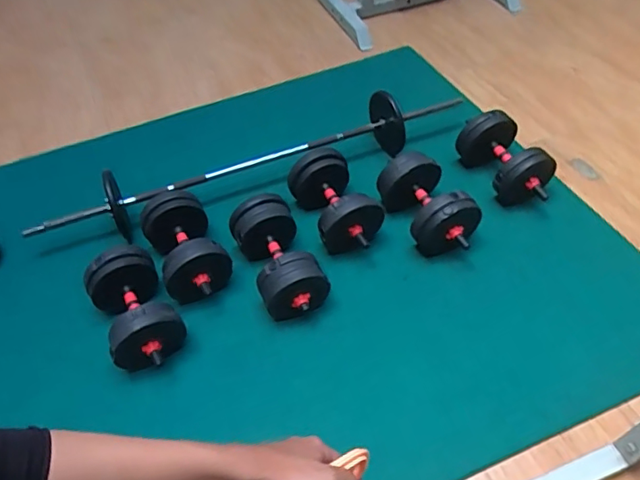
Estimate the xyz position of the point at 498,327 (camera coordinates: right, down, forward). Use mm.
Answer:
(478, 237, 1478)

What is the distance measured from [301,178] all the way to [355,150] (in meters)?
0.282

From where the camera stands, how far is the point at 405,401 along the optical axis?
4.823ft

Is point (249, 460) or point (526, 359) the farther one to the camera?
point (526, 359)

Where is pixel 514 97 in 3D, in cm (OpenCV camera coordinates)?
(66.7, -49.6, 187.6)

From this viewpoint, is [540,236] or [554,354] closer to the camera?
[554,354]

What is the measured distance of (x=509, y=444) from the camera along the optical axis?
134.7 cm

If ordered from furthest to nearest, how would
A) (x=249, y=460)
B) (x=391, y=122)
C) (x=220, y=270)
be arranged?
(x=391, y=122), (x=220, y=270), (x=249, y=460)

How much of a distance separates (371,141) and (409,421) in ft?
2.822

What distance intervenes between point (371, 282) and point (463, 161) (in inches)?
19.69

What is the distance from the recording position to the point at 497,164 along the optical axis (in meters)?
1.664

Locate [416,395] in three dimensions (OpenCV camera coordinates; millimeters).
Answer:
(260, 426, 1471)

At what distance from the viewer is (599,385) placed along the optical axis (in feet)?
4.432

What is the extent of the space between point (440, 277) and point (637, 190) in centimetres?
68.5

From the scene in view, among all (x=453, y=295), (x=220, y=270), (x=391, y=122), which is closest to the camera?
(x=220, y=270)

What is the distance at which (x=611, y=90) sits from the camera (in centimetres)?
186.6

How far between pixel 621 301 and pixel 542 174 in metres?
0.394

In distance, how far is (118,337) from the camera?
1.201m

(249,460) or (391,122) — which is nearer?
(249,460)

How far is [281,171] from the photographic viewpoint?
65.28 inches

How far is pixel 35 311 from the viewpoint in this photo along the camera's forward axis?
1485mm

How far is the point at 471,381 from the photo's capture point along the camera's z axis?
145.3 cm

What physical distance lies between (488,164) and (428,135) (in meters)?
0.215
